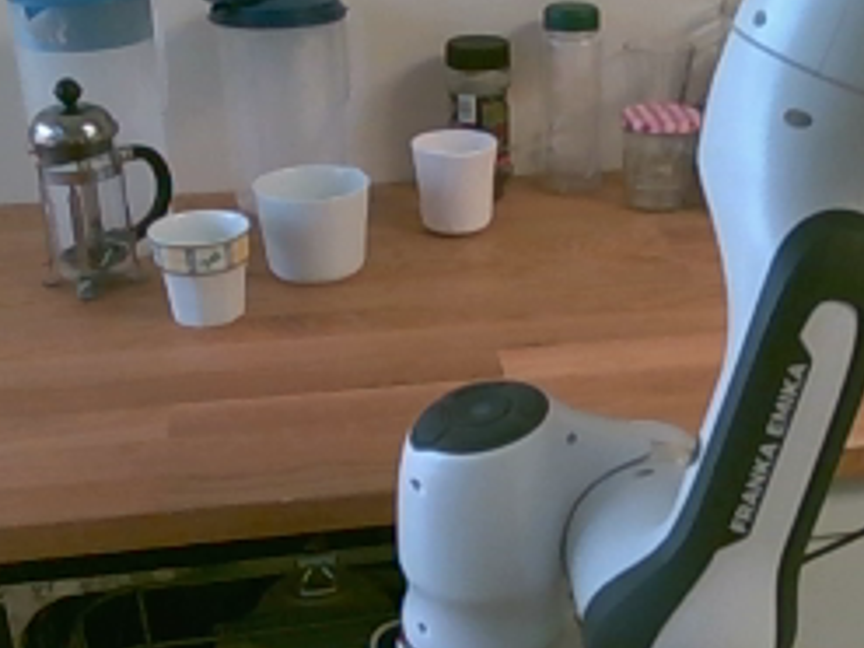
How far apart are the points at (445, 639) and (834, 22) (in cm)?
35.8
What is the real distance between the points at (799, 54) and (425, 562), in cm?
30.6
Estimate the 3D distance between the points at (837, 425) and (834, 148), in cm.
11.8
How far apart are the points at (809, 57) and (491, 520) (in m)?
0.264
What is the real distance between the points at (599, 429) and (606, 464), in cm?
1.8
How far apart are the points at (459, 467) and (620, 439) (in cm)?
8.8
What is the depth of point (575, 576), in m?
0.680
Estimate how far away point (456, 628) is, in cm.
71.4
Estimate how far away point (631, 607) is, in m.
0.622
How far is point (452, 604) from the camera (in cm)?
70.7
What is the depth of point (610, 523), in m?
0.680
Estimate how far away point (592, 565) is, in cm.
66.5
